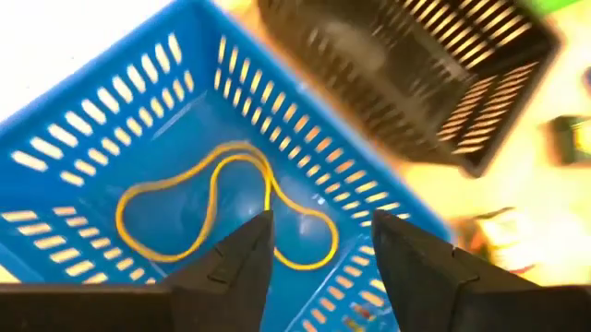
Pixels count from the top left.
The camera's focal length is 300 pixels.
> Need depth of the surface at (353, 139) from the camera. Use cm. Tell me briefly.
The depth of the surface at (353, 139) is 12.2 cm.
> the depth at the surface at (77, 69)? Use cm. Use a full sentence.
Looking through the camera, the surface at (77, 69) is about 10.2 cm away.
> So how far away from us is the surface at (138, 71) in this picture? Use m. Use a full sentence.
The distance between the lens and the surface at (138, 71) is 0.121 m.
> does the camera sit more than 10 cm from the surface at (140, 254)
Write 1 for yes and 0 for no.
1
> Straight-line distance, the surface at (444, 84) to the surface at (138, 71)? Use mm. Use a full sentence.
Between the surface at (444, 84) and the surface at (138, 71), the distance is 189 mm.
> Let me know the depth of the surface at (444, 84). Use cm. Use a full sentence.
From where the picture was taken, the surface at (444, 84) is about 20.7 cm away.
